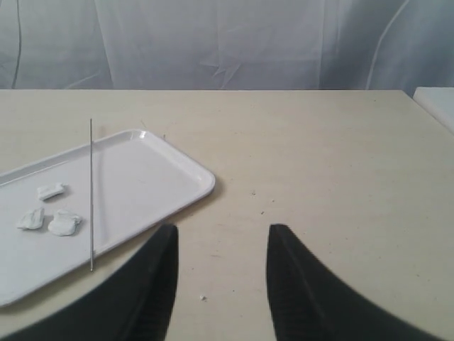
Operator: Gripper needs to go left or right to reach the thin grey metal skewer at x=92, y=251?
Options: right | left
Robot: left
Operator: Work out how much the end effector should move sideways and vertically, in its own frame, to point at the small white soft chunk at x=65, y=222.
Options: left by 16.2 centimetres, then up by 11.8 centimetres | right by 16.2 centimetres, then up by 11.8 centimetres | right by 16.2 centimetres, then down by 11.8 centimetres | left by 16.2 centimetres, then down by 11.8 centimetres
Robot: left by 16.2 centimetres, then down by 11.8 centimetres
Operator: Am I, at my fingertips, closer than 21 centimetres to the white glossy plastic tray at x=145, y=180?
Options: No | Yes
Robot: No
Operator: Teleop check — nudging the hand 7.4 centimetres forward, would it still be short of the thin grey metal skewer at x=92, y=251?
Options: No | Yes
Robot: Yes
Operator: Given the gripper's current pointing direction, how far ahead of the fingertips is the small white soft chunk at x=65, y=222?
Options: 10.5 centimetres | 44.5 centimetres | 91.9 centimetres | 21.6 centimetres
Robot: 21.6 centimetres
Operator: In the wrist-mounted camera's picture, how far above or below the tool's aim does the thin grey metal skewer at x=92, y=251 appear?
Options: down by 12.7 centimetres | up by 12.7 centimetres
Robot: down by 12.7 centimetres
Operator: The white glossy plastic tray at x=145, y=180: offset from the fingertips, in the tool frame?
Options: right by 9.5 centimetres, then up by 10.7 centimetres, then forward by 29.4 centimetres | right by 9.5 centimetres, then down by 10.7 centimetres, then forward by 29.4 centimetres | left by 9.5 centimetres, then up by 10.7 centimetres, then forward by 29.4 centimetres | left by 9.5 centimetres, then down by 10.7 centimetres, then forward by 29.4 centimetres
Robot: left by 9.5 centimetres, then down by 10.7 centimetres, then forward by 29.4 centimetres
